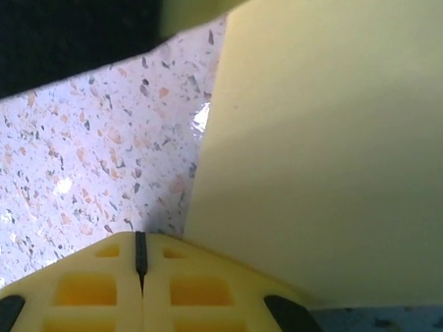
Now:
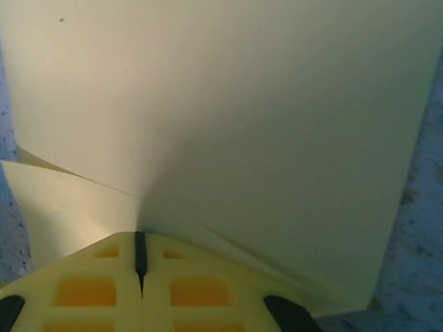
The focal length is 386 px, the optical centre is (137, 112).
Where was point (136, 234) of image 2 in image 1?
on the gripper
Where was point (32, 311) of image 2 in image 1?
on the gripper
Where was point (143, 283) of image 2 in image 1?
on the gripper
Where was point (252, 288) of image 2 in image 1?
on the gripper
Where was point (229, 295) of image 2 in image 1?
on the gripper
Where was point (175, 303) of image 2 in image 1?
on the gripper
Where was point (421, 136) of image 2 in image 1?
out of view
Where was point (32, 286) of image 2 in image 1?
on the gripper
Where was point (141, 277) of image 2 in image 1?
on the gripper
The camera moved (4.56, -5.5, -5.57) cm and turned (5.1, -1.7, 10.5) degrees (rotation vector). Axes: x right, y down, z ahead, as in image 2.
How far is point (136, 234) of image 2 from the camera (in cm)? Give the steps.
Same point in image 1: it moves with the camera, so can't triangulate
Depth ≈ 8.9 cm
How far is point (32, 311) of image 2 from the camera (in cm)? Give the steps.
Same point in image 1: it moves with the camera, so can't triangulate
Depth ≈ 5.8 cm
